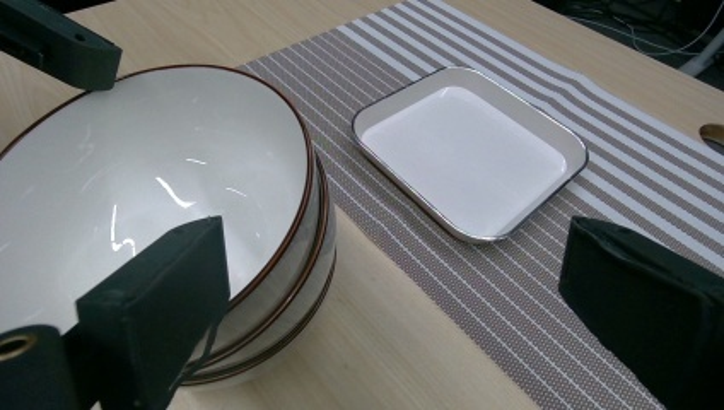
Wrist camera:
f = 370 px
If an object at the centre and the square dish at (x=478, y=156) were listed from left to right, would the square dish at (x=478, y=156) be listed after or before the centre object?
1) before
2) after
2

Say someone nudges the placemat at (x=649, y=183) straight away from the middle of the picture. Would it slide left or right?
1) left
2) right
2

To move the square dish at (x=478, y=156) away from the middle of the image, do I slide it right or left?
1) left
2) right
2

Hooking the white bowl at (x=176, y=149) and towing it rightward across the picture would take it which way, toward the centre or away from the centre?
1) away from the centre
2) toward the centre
2

